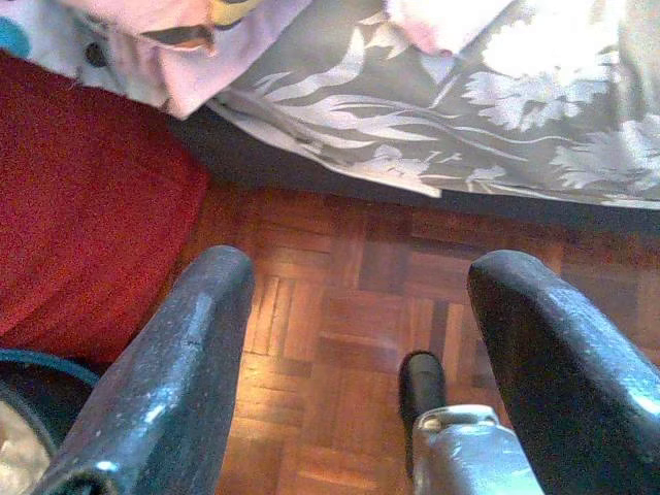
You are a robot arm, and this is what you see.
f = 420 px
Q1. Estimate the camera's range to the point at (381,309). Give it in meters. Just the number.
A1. 0.68

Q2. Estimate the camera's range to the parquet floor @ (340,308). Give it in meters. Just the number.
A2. 0.68

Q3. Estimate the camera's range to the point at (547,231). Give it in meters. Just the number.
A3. 0.68

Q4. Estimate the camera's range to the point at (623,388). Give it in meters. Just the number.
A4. 0.06

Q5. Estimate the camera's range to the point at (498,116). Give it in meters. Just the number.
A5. 0.33

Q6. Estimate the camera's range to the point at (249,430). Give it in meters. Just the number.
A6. 0.66

